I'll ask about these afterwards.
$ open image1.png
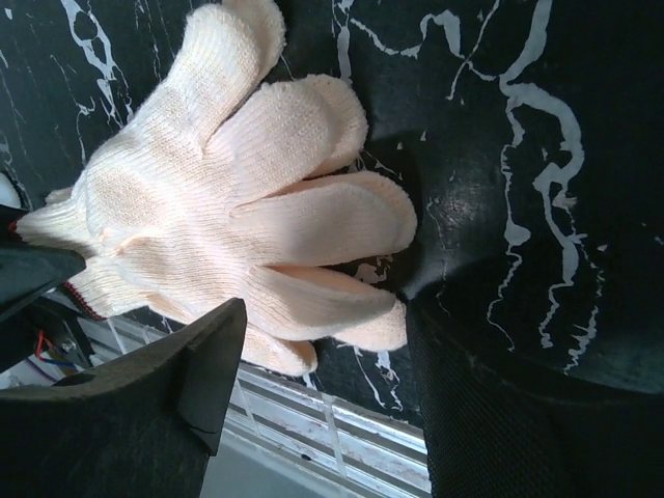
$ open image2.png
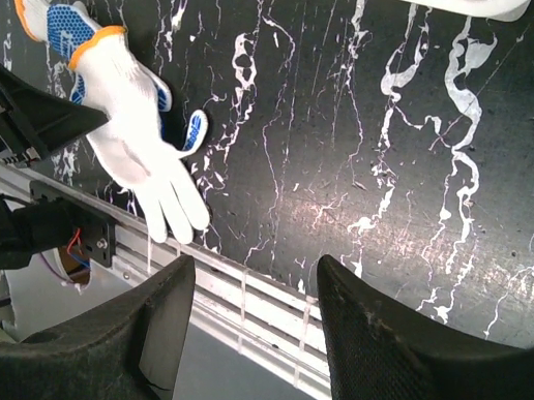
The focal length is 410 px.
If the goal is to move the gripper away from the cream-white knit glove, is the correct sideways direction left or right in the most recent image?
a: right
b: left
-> a
